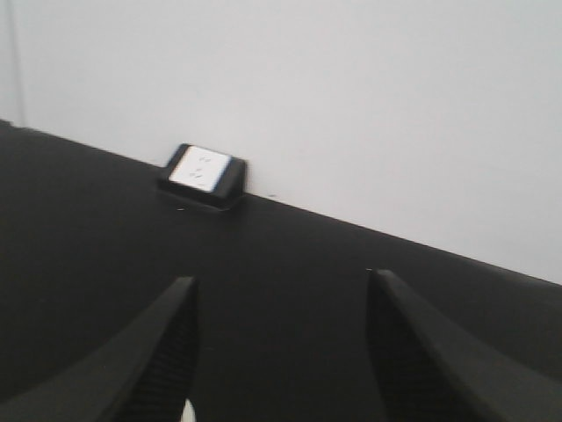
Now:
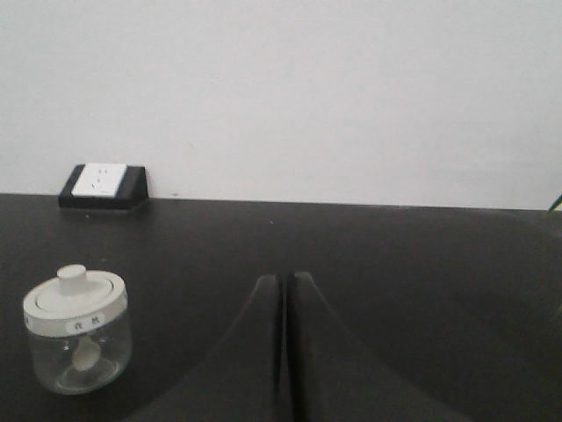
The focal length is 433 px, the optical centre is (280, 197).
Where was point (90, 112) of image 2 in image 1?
[202, 92]
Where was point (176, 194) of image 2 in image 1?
[273, 195]
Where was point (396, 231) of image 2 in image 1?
[521, 324]
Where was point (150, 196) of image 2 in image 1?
[246, 191]
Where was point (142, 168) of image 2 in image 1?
[244, 163]
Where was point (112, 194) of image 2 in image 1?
[209, 189]
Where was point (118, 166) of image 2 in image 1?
[220, 157]
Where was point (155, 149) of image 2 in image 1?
[261, 146]
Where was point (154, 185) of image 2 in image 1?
[252, 180]
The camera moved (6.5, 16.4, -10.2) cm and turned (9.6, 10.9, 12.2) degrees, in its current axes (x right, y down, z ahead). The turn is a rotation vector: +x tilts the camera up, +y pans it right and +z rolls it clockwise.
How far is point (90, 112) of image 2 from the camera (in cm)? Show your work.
Match in image 1: (202, 92)
Lens distortion: small
Without the rotation = (202, 92) rotated by (-9.6, -10.9, -12.2) degrees = (102, 191)
Parallax in y = 191 − 112 = 79 px
Pixels from centre = 191 − 197 = -6 px
Depth = (focal length × move down − pixels from centre × move ahead) / parallax = (433 × 16.4 − (-6) × (-10.2)) / 79 = (7101.2 − 61.2) / 79 = 7040 / 79 = 89.1 cm
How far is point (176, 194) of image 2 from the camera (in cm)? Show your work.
Match in image 1: (273, 195)
Lens distortion: small
Without the rotation = (273, 195) rotated by (-9.6, -10.9, -12.2) degrees = (197, 279)
Parallax in y = 279 − 194 = 85 px
Pixels from centre = 279 − 197 = 82 px
Depth = (focal length × move down − pixels from centre × move ahead) / parallax = (433 × 16.4 − 82 × (-10.2)) / 85 = (7101.2 − (-836.4)) / 85 = 7937.6 / 85 = 93.4 cm
